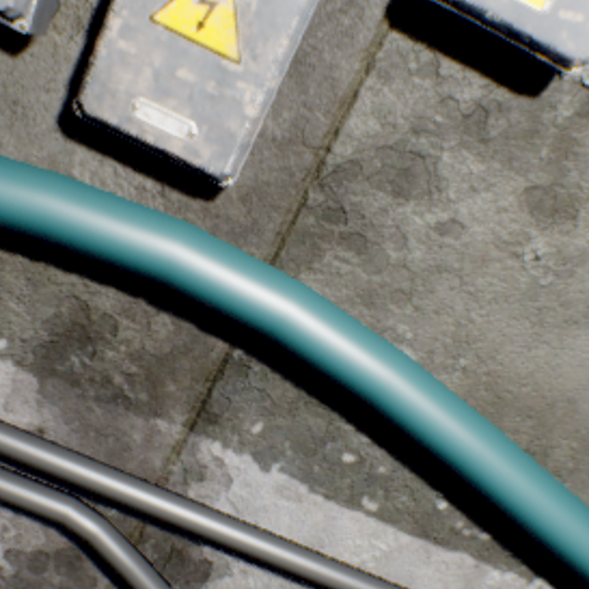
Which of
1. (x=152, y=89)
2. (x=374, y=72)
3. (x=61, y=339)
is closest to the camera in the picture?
(x=152, y=89)

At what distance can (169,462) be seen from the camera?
4.63 feet

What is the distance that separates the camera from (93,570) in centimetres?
145

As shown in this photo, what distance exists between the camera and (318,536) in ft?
4.82

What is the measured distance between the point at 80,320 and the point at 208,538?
0.51 metres

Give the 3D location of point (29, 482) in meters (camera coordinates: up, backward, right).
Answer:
(-0.37, -1.32, -0.53)

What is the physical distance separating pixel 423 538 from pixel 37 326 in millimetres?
929

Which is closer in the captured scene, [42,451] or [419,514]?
[42,451]

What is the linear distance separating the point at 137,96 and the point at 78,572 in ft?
3.30

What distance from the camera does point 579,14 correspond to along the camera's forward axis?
108 cm

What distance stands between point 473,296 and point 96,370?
76 cm

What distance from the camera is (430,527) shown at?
1486 millimetres

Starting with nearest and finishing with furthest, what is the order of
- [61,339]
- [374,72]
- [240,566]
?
[374,72] < [61,339] < [240,566]

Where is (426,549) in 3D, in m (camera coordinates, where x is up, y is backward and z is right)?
(-0.56, -1.50, 0.28)

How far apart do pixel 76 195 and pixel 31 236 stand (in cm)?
11

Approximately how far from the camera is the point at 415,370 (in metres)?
1.27

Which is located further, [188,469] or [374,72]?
[188,469]

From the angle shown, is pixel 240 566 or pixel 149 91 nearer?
pixel 149 91

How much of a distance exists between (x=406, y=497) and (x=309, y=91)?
85cm

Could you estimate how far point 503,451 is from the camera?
1307mm

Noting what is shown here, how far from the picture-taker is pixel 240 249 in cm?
132

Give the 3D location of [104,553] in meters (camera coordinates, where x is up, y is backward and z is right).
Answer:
(-0.52, -1.34, -0.38)

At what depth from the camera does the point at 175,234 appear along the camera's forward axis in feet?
3.88
